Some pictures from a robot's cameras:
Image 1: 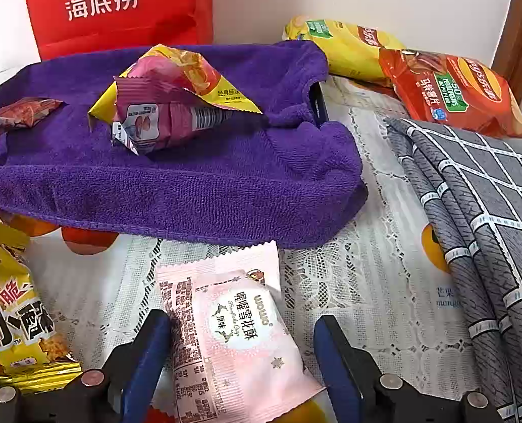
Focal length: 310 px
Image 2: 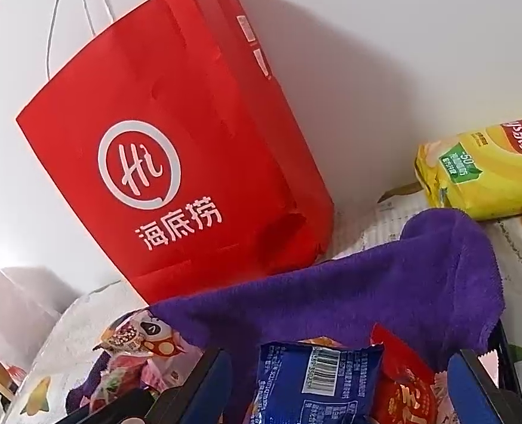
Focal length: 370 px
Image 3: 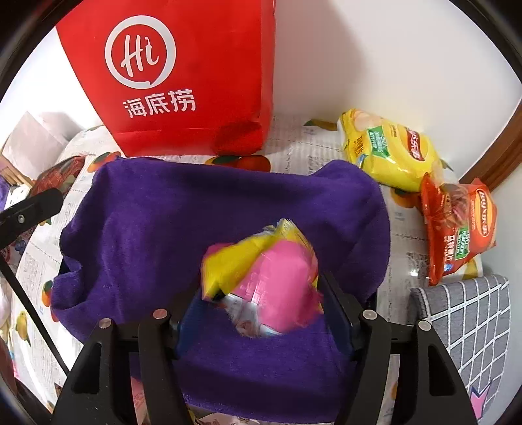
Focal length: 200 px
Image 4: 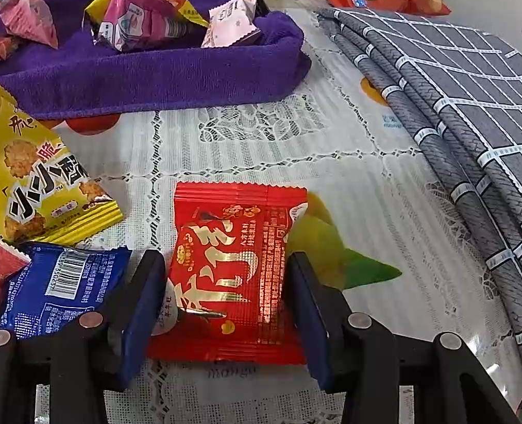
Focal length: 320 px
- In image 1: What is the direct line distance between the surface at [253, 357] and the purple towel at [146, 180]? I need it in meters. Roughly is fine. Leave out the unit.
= 0.08
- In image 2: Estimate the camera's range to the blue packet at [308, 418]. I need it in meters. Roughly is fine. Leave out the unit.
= 0.11
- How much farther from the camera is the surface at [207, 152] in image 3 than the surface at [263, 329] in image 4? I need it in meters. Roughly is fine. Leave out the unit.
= 0.14
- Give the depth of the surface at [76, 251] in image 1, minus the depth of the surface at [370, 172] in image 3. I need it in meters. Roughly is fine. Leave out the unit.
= -0.06
